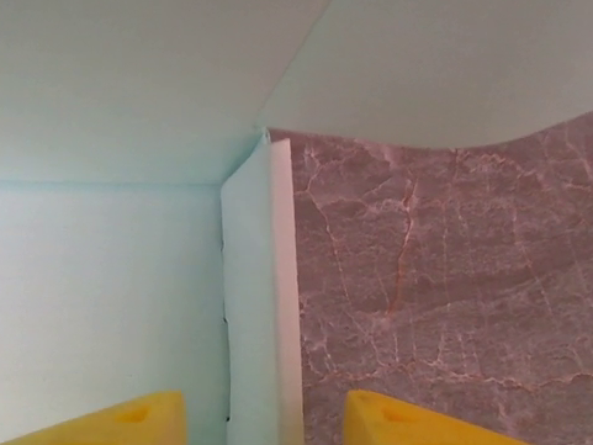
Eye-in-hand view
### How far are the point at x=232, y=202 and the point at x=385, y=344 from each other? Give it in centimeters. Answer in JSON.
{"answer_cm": 6.3}

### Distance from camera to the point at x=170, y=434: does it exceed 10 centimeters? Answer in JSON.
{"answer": false}

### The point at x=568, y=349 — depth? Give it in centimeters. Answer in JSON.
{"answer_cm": 16.0}

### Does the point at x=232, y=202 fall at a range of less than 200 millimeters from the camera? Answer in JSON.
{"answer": true}

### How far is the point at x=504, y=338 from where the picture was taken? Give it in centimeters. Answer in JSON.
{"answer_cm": 15.4}

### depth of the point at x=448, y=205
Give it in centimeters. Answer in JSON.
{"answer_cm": 15.5}

